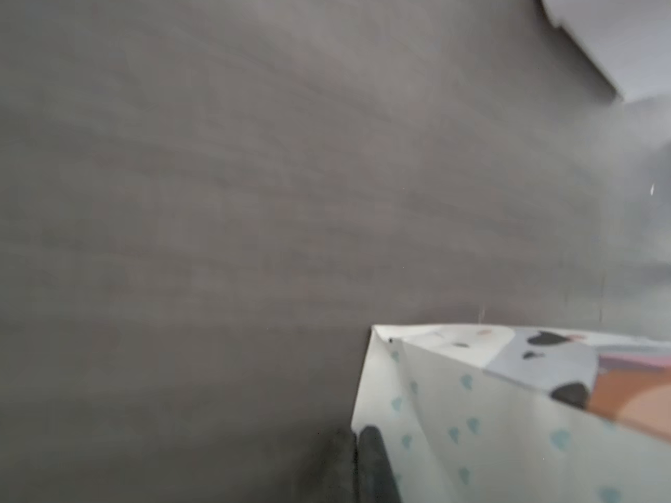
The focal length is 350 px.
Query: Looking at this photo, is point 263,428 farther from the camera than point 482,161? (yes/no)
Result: No
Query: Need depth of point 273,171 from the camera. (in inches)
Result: 3.2 inches
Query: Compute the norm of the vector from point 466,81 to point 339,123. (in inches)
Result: 2.4 inches
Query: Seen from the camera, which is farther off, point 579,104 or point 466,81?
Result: Point 579,104
